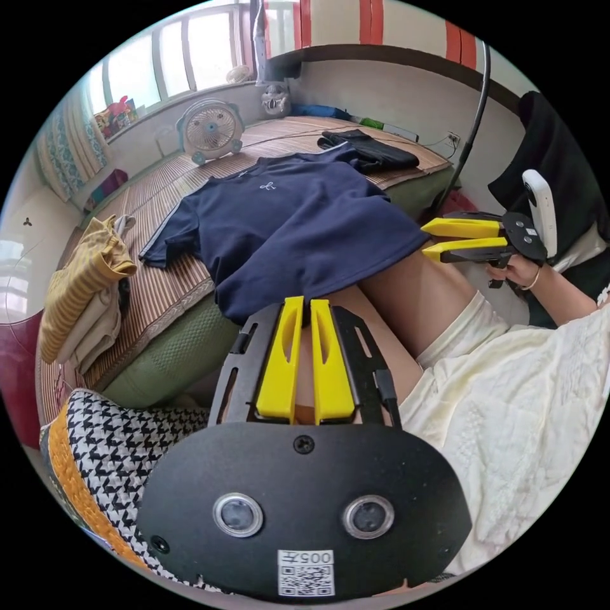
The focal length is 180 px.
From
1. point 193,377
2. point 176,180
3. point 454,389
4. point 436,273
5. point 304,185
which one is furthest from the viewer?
point 176,180

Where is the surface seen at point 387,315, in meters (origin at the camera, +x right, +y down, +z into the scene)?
(0.176, 0.016, 0.372)

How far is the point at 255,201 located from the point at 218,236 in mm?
185

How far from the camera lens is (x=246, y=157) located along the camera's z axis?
70.1 cm

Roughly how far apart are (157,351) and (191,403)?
339mm

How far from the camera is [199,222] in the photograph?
451 mm

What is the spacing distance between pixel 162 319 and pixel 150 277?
164mm

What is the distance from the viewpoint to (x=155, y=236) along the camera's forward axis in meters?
0.434

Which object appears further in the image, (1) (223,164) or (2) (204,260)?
(1) (223,164)

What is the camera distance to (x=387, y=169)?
1.969 ft

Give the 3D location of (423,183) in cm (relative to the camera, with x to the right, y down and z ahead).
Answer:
(58.9, -63.0, 66.2)

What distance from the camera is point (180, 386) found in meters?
0.365

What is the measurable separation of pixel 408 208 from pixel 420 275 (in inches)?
21.59

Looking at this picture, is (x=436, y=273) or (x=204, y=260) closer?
(x=436, y=273)

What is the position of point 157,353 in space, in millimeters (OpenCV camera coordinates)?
(-353, 106, 323)

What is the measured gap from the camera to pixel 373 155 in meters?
0.562

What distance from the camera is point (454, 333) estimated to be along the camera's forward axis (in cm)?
28.1

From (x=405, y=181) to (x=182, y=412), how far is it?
1.223 metres

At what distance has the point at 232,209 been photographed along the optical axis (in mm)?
476

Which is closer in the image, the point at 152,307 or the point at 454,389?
the point at 454,389

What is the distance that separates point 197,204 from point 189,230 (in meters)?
0.135

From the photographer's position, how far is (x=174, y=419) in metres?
0.365

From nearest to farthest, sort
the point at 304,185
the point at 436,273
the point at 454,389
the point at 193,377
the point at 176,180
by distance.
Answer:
1. the point at 454,389
2. the point at 436,273
3. the point at 193,377
4. the point at 304,185
5. the point at 176,180
